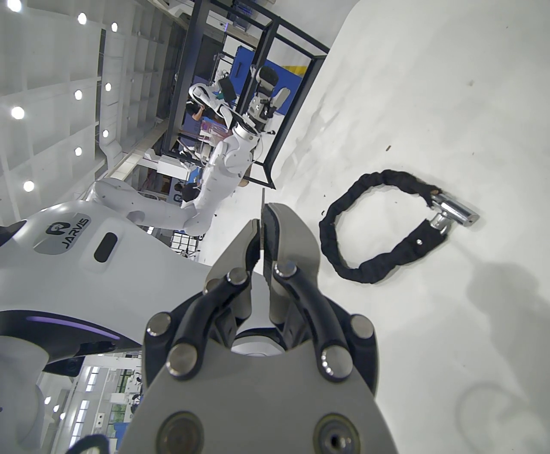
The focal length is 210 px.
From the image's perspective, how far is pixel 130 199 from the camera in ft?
1.834

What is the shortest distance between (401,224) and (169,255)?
1.549 feet

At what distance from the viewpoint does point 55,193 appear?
13.555ft

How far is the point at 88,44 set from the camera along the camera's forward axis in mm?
3694

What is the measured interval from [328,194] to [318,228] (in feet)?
0.278

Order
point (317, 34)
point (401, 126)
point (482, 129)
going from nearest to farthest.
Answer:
point (482, 129) → point (401, 126) → point (317, 34)

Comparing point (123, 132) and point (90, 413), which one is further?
point (123, 132)

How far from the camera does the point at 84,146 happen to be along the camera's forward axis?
4569 millimetres

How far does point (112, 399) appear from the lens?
4210 mm

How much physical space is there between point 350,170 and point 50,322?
22.77 inches

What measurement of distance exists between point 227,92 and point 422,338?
58.3 centimetres

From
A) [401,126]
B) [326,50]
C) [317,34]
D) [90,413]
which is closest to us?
[401,126]

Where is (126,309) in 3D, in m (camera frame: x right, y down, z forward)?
(-0.251, 0.158, 0.348)

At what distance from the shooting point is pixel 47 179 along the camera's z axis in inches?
151.05

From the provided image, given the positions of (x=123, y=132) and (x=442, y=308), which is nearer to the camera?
(x=442, y=308)

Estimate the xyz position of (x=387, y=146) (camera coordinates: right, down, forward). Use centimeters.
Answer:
(21.3, -13.1, 35.8)

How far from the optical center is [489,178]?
21.5cm

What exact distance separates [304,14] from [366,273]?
13.650 feet

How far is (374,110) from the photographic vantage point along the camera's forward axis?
1.329 feet

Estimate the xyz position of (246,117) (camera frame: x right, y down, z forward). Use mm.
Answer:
(-61, -273, 544)

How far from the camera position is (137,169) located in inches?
253.24

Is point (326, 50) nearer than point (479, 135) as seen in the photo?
No

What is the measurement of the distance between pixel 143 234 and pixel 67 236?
0.140m
